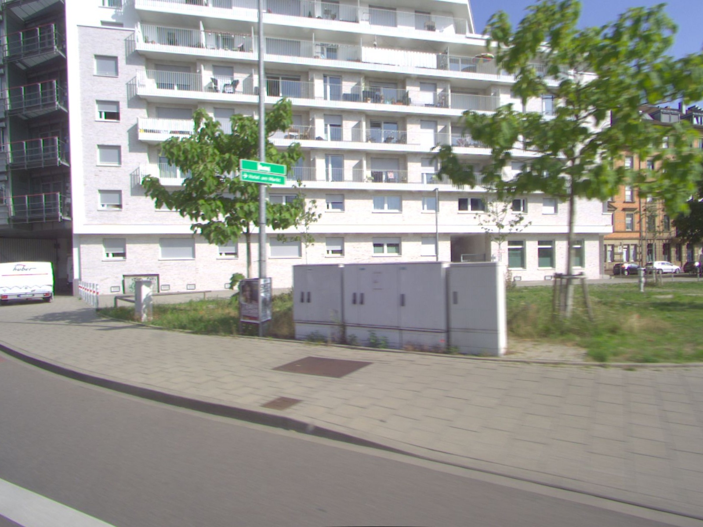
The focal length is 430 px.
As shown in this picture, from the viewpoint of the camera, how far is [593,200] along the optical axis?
21.3 ft

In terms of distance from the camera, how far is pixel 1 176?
95.7 feet

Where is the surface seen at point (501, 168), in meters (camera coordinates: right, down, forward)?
(2.88, -1.76, 8.16)

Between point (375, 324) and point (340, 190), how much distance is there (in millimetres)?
24760

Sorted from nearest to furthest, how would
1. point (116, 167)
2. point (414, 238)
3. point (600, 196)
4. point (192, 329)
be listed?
1. point (600, 196)
2. point (192, 329)
3. point (116, 167)
4. point (414, 238)

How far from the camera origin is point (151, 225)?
2917cm

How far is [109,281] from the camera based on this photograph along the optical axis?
2925cm

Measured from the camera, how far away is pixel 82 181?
2854 centimetres

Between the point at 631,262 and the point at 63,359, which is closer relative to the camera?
the point at 63,359

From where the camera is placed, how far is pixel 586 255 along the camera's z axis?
3542 cm

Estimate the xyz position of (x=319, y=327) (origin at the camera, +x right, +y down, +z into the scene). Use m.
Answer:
(-0.60, 1.17, 8.20)

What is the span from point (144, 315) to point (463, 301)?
9.60 m

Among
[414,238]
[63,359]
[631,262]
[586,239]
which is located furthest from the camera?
[631,262]

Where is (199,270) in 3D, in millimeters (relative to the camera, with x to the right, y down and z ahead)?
(-10398, 462, 30226)

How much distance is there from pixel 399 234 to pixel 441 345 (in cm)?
2618

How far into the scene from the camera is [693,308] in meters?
11.9

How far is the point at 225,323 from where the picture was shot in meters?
10.5

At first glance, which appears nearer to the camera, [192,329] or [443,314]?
[443,314]

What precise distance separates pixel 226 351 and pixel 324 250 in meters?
24.2

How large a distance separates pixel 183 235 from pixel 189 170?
62.8 feet

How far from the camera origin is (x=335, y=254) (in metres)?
32.0

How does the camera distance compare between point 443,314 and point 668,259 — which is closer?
point 443,314

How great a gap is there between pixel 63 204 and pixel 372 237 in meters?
22.3
